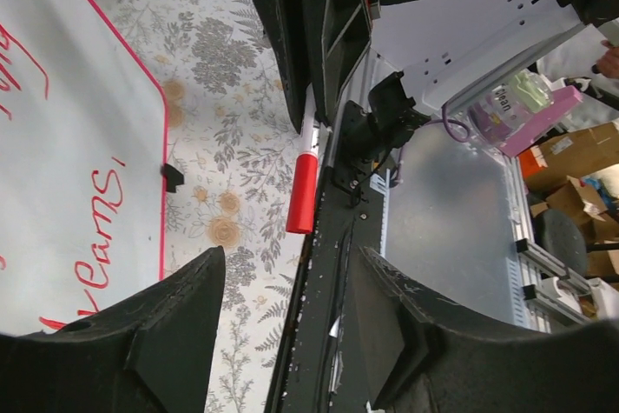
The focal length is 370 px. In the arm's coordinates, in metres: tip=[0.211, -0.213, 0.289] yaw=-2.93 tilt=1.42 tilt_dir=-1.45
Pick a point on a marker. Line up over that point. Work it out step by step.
Marker: pixel (300, 216)
Where the gripper would land: (146, 351)
Offset right in the image ≈ 0.010 m
Offset up in the image ≈ 0.022 m
Image right, in the arm's axes = (cos(yaw), sin(yaw)) = (cos(-2.93), sin(-2.93)) = (-0.978, -0.210)
Image up, in the arm's axes = (-sin(yaw), cos(yaw)) = (0.210, -0.978)
Move = offset right * image right + offset up * image up = 0.010 * (-0.978, -0.210) + 0.022 * (0.210, -0.978) = (-0.005, -0.024) m
Target = tip + move = (0.211, -0.213) + (-0.005, -0.024) = (0.206, -0.237) m
Length of the move = sqrt((-0.005)^2 + (-0.024)^2) = 0.025 m
Lined up before moving (within 0.02 m)? 0.025 >= 0.02, so no
